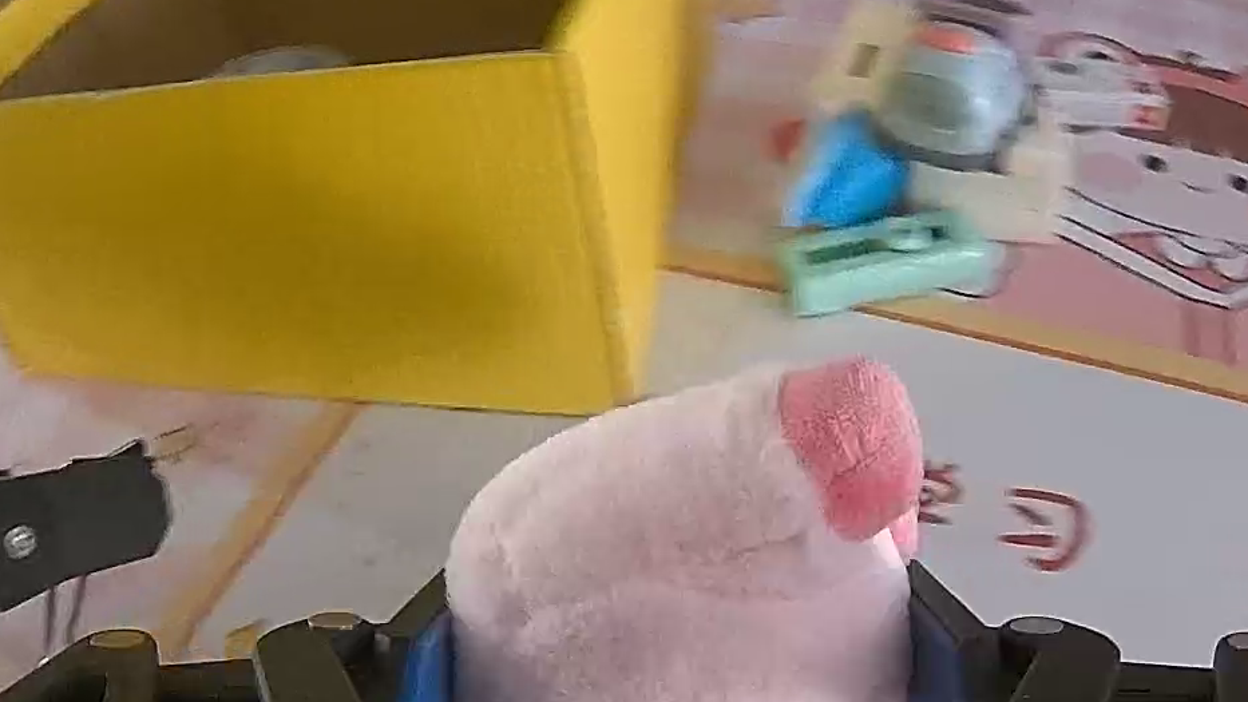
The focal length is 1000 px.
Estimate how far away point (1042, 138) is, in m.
0.31
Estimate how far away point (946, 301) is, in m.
0.31
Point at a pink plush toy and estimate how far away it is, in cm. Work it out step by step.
Pixel: (676, 590)
Opposite edges: (457, 653), (906, 612)
Size in the image = sqrt((906 - 457)^2 + (653 - 612)^2) = 451 px
Actual size: about 5.2 cm
Distance from the camera = focal length * actual size / size in the image = 1000 * 5.2 / 451 = 11.5 cm
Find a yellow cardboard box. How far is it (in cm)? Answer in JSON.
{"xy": [438, 222], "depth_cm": 24.1}
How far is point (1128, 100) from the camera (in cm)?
36.6
